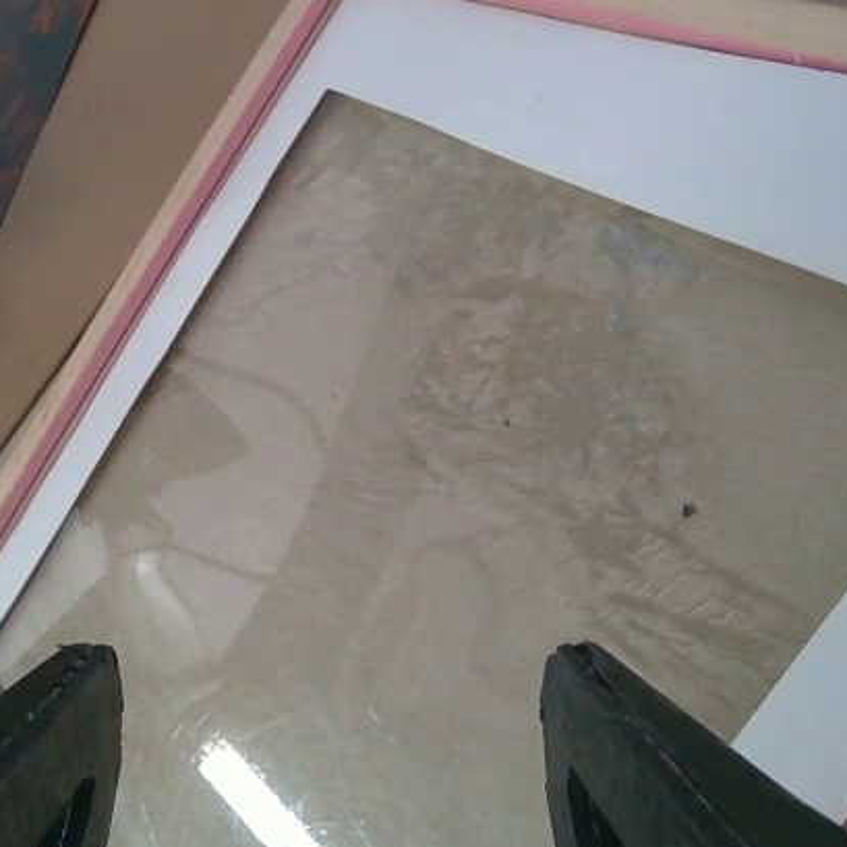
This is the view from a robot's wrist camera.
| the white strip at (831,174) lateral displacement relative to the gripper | right 13.6 cm |
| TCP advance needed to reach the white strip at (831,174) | 15.7 cm |
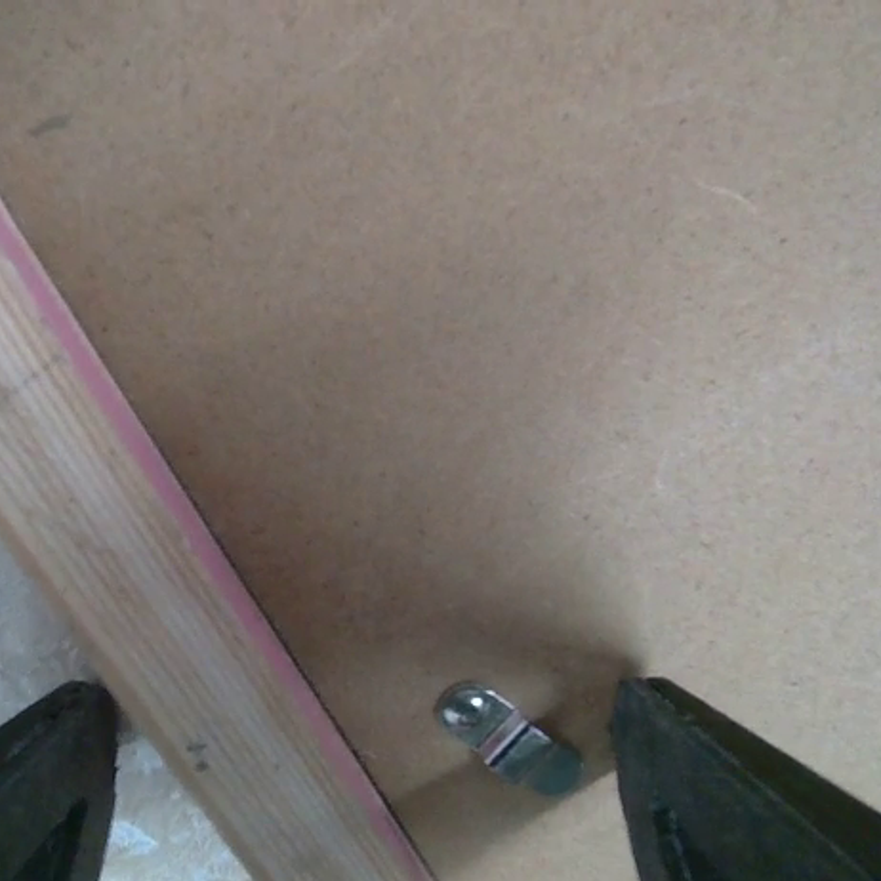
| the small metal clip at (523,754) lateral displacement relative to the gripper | right 2.2 cm |
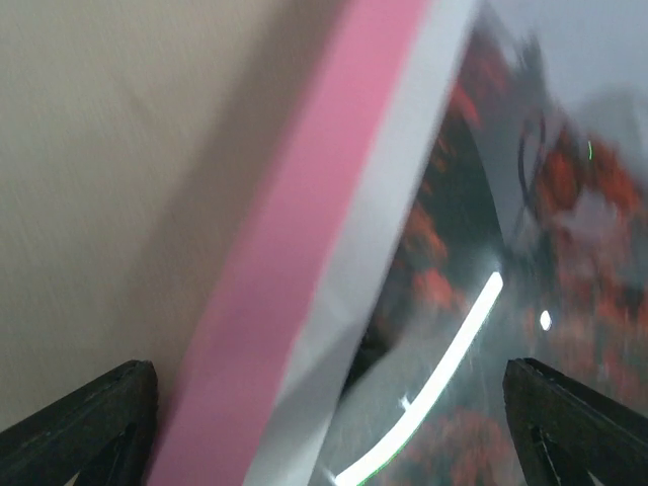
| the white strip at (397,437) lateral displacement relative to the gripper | right 2.2 cm |
